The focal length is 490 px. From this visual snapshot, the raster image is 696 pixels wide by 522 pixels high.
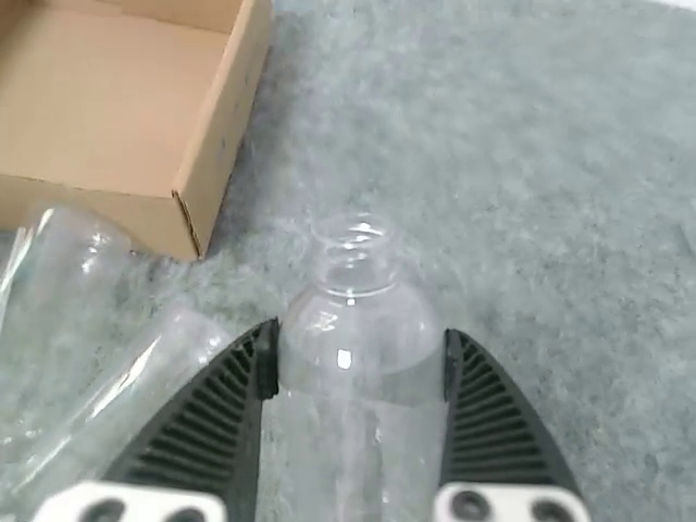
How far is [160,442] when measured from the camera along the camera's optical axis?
87mm

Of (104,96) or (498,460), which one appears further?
(104,96)

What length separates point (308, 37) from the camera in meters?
0.320

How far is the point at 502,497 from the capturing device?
0.248 ft

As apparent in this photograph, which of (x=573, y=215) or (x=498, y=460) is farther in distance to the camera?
(x=573, y=215)

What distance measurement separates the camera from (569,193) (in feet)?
0.927

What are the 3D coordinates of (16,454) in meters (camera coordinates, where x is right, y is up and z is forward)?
(-0.130, -0.073, 0.185)

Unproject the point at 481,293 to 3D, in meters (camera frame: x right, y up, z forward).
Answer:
(0.061, -0.015, 0.243)

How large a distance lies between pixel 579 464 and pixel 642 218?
148mm

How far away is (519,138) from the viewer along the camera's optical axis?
0.299m

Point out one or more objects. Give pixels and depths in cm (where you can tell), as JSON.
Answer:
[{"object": "grey worktop", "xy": [544, 163], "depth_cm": 29.1}, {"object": "clear uncapped bottle", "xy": [353, 287]}]

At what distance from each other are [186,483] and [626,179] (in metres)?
0.295

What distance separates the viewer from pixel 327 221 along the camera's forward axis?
0.830 ft

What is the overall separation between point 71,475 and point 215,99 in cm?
15.9

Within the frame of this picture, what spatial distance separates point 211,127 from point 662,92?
305 millimetres

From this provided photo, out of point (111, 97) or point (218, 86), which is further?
point (111, 97)

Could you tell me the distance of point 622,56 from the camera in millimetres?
351

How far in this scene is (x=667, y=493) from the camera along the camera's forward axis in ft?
0.682
